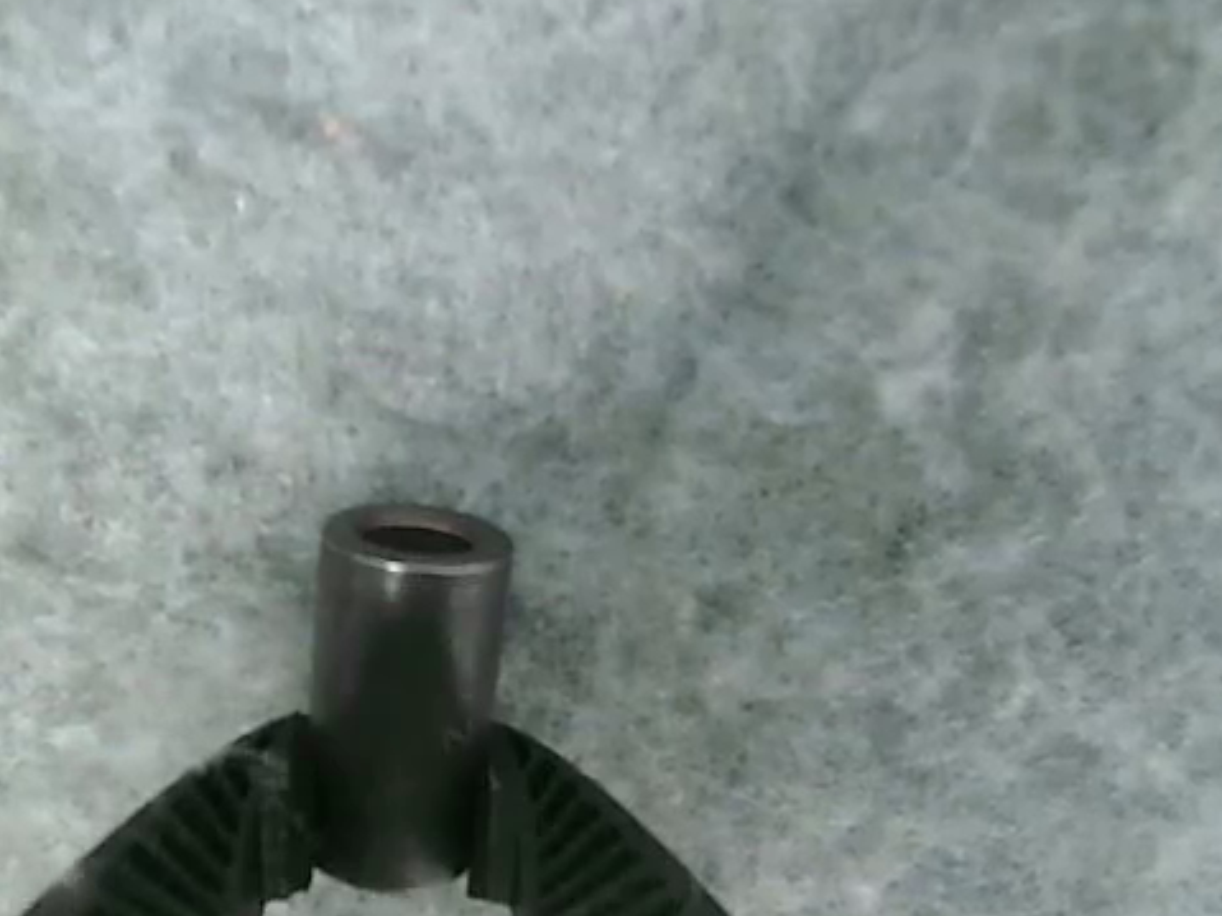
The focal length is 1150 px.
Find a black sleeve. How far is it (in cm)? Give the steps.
Position in the image: (414, 685)
Edge pixels: (382, 890), (420, 506)
Apparent size = √((420 − 382)² + (890 − 506)²) = 386 px
Actual size ≈ 3.9 cm
Depth = focal length × actual size ÷ apparent size = 1150 × 3.9 ÷ 386 = 11.6 cm
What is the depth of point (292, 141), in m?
0.115
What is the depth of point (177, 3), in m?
0.112
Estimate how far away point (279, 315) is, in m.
0.118
